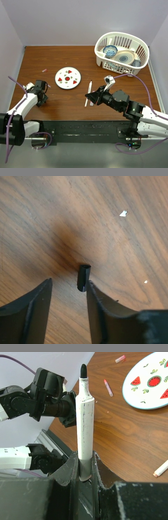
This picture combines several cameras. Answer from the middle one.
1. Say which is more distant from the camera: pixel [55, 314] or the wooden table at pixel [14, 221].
Pixel [55, 314].
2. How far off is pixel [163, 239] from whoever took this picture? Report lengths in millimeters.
155 mm.
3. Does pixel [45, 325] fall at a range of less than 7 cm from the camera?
No.
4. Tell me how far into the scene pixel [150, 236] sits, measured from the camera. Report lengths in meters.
0.153 m.
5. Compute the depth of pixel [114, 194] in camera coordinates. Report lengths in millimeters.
136 mm.
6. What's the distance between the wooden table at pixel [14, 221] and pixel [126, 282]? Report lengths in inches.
5.7 in.
